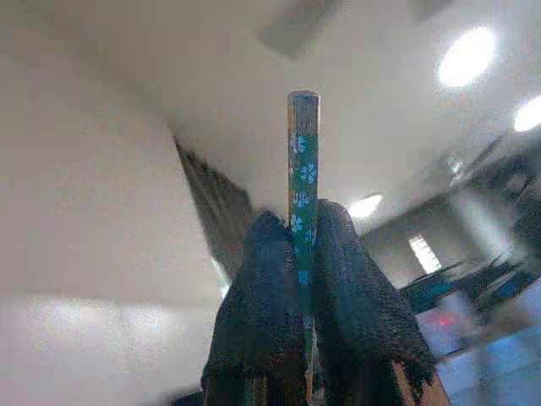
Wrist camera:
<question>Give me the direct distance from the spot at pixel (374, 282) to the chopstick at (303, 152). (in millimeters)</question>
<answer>Approx. 33 mm.</answer>
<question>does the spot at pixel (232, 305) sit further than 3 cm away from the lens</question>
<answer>Yes.</answer>
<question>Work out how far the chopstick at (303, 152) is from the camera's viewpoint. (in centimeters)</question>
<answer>Approx. 7.9 cm.</answer>
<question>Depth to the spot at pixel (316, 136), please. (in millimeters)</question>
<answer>Approx. 80 mm.</answer>
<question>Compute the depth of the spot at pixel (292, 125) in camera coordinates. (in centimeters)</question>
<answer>Approx. 8.1 cm.</answer>
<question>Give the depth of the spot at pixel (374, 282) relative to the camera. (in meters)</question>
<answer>Approx. 0.065 m.</answer>
